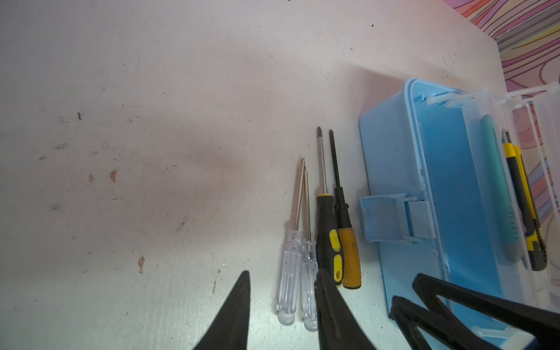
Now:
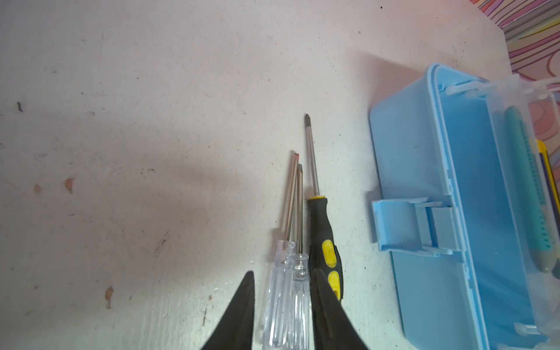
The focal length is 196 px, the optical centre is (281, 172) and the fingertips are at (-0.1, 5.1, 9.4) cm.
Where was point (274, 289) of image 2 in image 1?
[286, 270]
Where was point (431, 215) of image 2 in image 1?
[408, 209]
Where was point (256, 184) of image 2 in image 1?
[258, 179]
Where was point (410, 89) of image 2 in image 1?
[391, 100]
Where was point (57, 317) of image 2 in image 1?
[103, 276]
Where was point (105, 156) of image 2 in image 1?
[139, 154]
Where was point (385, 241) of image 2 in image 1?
[371, 232]
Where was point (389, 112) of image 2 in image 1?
[375, 119]
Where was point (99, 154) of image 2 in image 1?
[134, 152]
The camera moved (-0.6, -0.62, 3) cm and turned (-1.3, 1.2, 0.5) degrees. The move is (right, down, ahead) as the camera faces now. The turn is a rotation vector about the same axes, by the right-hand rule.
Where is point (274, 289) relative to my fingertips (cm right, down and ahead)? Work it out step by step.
Same point in image 1: (286, 270)
Lens distortion: small
Without the rotation = (286, 270) rotated by (1.3, -1.2, -0.5) degrees = (283, 264)
Disparity in y = 264 - 289 = -25 px
Pixels from centre = 264 - 172 = 92 px
Depth = (focal length · move down - pixels from centre · move ahead) / disparity = (196 · (-0.62) - 92 · 3) / (-25) = (-121.52 - 276) / (-25) = -397.52 / (-25) = 15.9 cm
Right of the camera ≈ -0.6 cm
Down from the camera ≈ 8.9 cm
Offset = (right, down, depth) - fingertips = (-0.6, 8.9, 15.9) - (-0.1, 5.1, 9.4) = (-0.5, 3.8, 6.5) cm
Between the fingers? no
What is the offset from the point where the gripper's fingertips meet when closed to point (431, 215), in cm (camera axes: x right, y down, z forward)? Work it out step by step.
Same point in image 1: (408, 209)
Lens distortion: small
Without the rotation = (408, 209) rotated by (1.3, -1.2, -0.5) degrees = (402, 203)
Disparity in x = 402 - 431 = -29 px
Pixels from centre = 402 - 281 = 121 px
Depth = (focal length · move right - pixels from centre · move ahead) / disparity = (196 · (-0.6) - 121 · 3) / (-29) = (-117.6 - 363) / (-29) = -480.6 / (-29) = 16.6 cm
Right of the camera = (x - centre x) · depth / focal length = (431 - 281) · 16.6 / 196 = 12.7 cm
Down from the camera = (y - centre y) · depth / focal length = (215 - 172) · 16.6 / 196 = 3.6 cm
Offset = (right, down, depth) - fingertips = (12.7, 3.6, 16.6) - (-0.1, 5.1, 9.4) = (12.8, -1.5, 7.2) cm
Between the fingers? no
